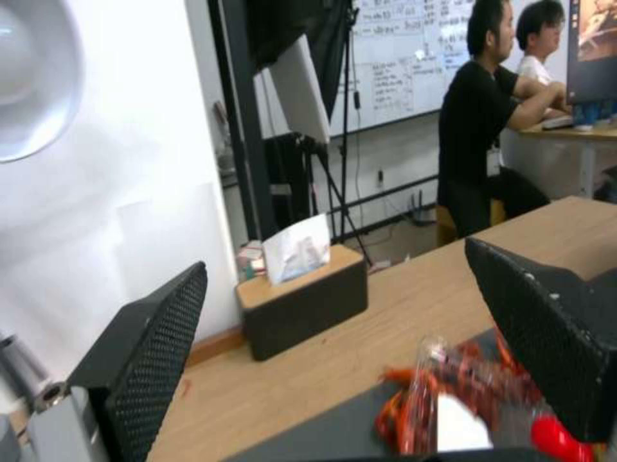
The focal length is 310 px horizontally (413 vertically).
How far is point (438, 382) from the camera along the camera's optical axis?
352 millimetres

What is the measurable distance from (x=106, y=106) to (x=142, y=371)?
491mm

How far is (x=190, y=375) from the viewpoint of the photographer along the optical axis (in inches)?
20.21

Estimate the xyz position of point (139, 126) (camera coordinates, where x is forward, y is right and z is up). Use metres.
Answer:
(0.483, -0.259, 0.124)

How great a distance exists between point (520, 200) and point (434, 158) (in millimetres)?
1302

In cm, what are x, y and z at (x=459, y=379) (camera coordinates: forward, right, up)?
(35.6, 17.6, -12.6)

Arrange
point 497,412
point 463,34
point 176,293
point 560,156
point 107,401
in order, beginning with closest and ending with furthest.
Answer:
point 107,401 → point 176,293 → point 497,412 → point 560,156 → point 463,34

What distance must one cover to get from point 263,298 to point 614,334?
1.518 ft

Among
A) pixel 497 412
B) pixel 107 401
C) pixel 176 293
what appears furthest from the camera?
pixel 497 412

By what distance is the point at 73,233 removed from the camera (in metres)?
0.491

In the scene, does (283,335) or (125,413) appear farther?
(283,335)

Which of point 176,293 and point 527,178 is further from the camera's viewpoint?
point 527,178

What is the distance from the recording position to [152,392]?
85 mm

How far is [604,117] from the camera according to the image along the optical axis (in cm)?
138.8

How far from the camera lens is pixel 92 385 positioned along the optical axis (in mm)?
71

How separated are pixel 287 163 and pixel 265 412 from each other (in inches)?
80.55

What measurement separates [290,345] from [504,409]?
0.306 meters

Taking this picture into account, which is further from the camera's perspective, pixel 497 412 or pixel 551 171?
pixel 551 171

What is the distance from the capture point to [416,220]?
2.973 metres

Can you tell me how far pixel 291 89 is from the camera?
3.998 feet

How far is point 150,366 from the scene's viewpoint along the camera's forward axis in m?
0.085

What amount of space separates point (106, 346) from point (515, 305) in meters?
0.114

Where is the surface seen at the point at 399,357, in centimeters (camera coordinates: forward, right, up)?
(45.8, 13.7, -13.7)
